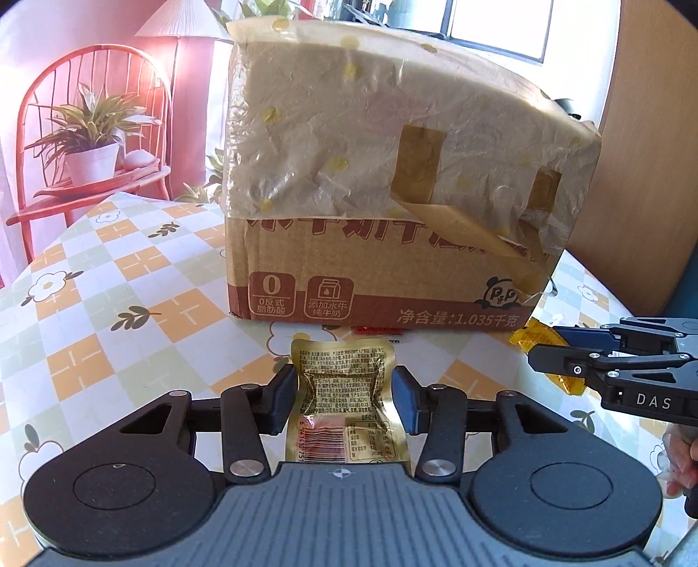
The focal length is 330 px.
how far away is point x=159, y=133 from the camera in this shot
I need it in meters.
0.643 meters.

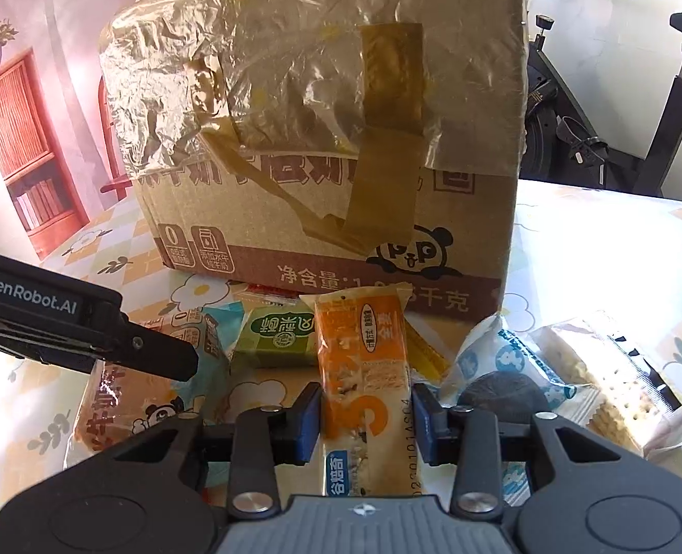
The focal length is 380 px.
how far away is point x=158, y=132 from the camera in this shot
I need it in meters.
0.231 meters.

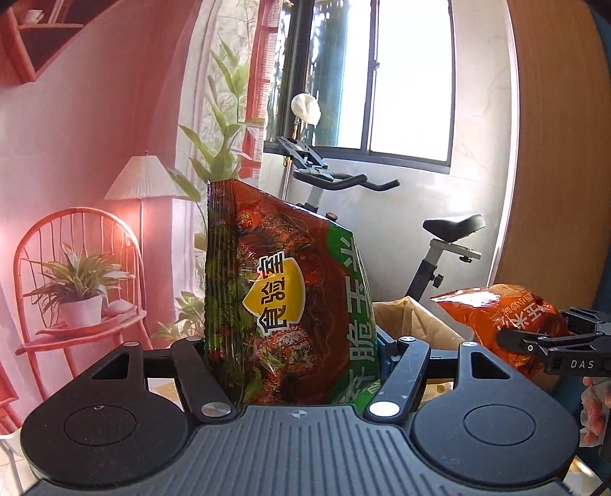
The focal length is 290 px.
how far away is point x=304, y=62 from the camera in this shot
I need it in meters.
1.565 meters.

